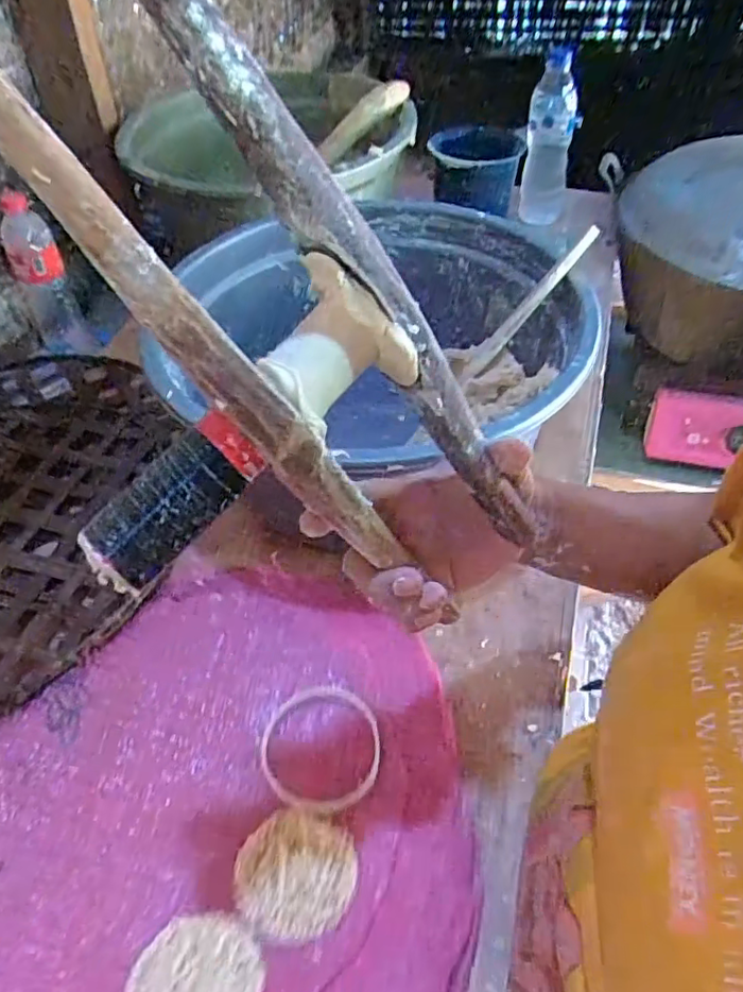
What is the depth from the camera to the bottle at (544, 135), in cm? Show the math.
Edges: (562, 46), (538, 225)
Real size across the line of sight: about 26.7 cm
Size in pixels = sqrt((562 - 538)^2 + (225 - 46)^2) = 181 px
Focal length: about 660 px
Distance = focal length * real size / size in pixels = 660 * 26.7 / 181 = 97.4 cm
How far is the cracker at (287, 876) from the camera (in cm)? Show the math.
Edges: (293, 808), (293, 945)
Real size across the line of sight: about 9.2 cm
Size in pixels = 945 - 808 = 137 px
Distance = focal length * real size / size in pixels = 660 * 9.2 / 137 = 44.3 cm
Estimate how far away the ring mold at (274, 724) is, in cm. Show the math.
Edges: (324, 685), (324, 816)
Real size across the line of sight: about 10.0 cm
Size in pixels = 816 - 685 = 131 px
Distance = focal length * real size / size in pixels = 660 * 10.0 / 131 = 50.4 cm
